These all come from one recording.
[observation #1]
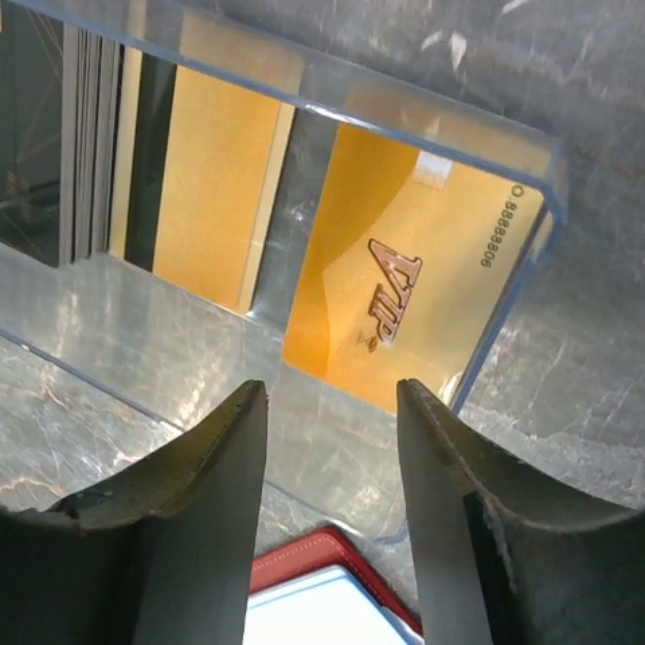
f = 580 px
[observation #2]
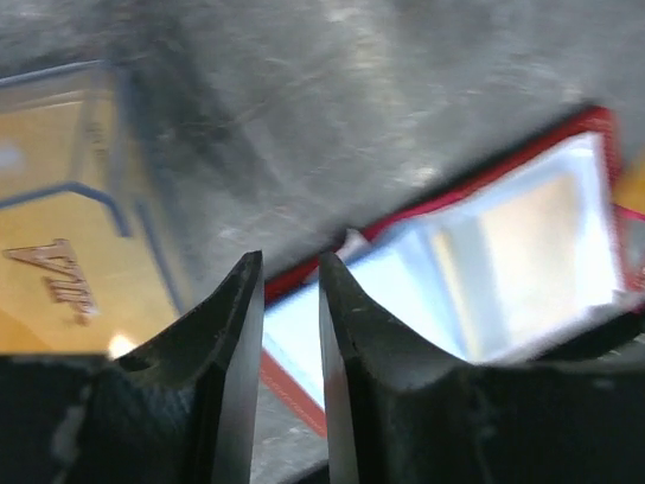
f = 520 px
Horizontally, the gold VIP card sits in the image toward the left.
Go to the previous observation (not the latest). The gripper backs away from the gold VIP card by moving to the left.
